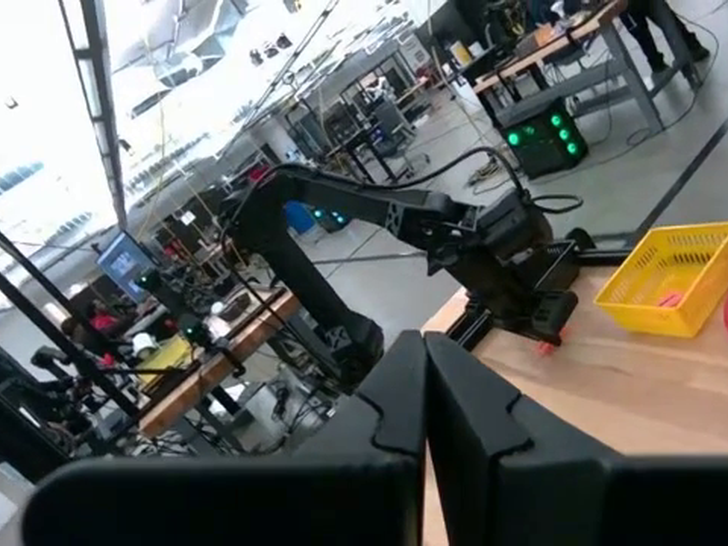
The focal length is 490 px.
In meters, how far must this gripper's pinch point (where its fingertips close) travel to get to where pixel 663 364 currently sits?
0.532

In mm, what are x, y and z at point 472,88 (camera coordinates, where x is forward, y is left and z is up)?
(3854, -861, 1461)

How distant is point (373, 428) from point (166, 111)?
554.2 centimetres

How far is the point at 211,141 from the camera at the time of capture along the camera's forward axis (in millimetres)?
5188

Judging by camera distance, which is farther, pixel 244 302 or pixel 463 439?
pixel 244 302

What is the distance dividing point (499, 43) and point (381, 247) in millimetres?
2169

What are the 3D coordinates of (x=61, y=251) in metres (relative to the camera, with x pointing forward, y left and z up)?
(4.753, 2.873, 0.210)

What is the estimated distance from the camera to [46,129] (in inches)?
164.53

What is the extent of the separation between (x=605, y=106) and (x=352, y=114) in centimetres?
258.6

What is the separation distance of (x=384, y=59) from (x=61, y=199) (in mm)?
3466

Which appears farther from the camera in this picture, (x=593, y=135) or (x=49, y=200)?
(x=49, y=200)

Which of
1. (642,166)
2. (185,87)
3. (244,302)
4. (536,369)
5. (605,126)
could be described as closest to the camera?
(536,369)

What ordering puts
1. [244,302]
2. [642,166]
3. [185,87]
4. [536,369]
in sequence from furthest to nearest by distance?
1. [185,87]
2. [642,166]
3. [244,302]
4. [536,369]

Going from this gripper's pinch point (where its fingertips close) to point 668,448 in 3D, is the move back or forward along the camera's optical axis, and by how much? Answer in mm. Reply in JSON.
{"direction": "forward", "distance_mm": 340}

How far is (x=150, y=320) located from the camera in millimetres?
3081

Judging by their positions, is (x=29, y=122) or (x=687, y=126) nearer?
(x=687, y=126)

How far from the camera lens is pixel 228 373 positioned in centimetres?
187.9

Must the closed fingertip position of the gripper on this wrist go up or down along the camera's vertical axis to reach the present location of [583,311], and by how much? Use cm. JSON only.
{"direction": "down", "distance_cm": 3.8}

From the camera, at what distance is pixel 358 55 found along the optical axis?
517.0cm

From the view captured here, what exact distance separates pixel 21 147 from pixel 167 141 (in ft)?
4.084

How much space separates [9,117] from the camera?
12.962 ft

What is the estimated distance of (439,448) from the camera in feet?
0.287

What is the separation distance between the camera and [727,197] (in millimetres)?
2265

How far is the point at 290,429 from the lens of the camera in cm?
269.4

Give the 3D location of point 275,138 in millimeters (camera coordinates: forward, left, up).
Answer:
(5350, 955, 1454)

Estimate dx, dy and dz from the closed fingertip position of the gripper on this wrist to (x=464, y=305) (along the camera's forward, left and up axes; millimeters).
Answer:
(832, -180, -44)

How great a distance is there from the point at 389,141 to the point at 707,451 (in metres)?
5.214
